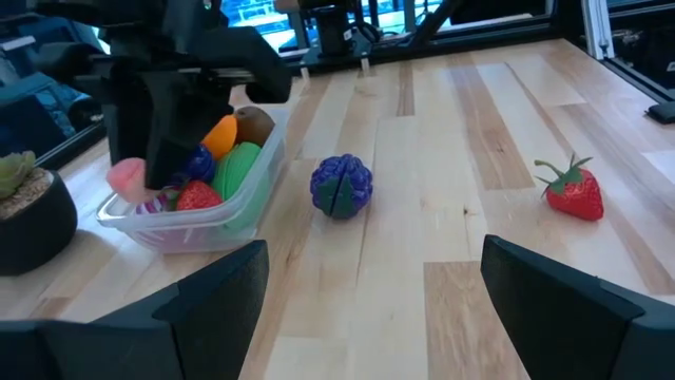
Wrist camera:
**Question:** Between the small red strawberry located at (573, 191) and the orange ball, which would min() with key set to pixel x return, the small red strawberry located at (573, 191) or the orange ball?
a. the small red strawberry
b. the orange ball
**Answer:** b

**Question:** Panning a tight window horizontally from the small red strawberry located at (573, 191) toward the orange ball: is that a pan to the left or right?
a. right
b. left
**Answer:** b

